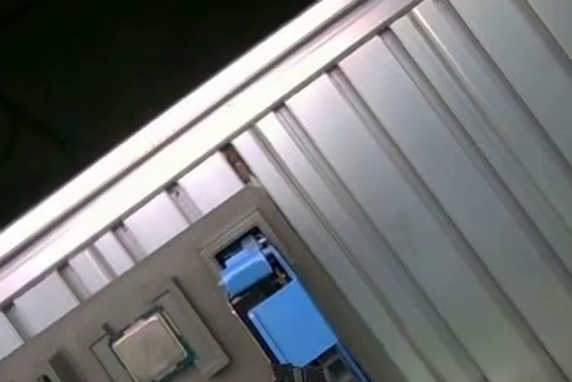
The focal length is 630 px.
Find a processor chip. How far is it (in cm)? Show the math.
Position in the image: (149, 349)
Edge pixels: (133, 326), (167, 375)
Apparent size = √((167 − 133)² + (375 − 326)²) = 60 px
Physical size ≈ 3.4 cm
Depth = focal length × physical size / apparent size = 630 × 3.4 / 60 = 35.7 cm
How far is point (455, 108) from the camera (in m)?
0.380
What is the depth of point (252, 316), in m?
0.215
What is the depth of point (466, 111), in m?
0.380
